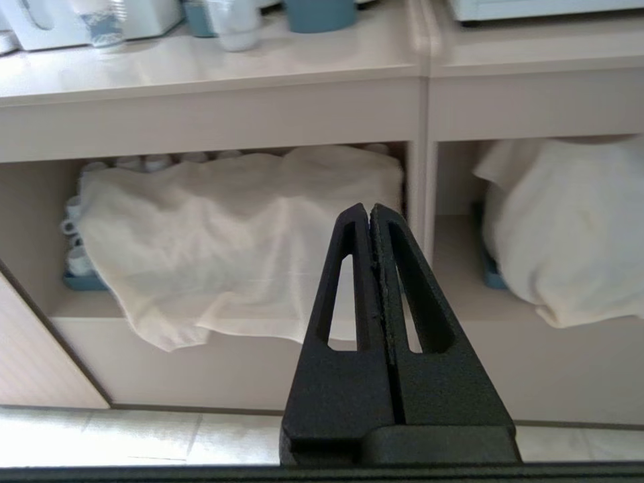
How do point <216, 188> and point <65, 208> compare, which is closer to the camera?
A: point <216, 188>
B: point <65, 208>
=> A
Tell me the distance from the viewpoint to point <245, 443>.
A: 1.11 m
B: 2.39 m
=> A
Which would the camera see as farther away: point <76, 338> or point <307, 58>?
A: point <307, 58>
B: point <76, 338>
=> B
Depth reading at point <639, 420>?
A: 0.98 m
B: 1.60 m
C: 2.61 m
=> A
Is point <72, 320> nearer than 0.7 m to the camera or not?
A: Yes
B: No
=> B
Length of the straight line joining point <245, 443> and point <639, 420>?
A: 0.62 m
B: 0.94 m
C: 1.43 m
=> B
